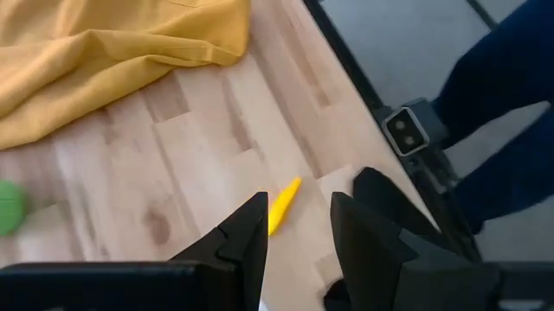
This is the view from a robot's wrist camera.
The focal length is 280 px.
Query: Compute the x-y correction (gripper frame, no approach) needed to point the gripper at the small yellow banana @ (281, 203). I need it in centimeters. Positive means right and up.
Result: -0.8, -7.5
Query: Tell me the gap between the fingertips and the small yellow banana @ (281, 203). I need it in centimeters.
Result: 15.7
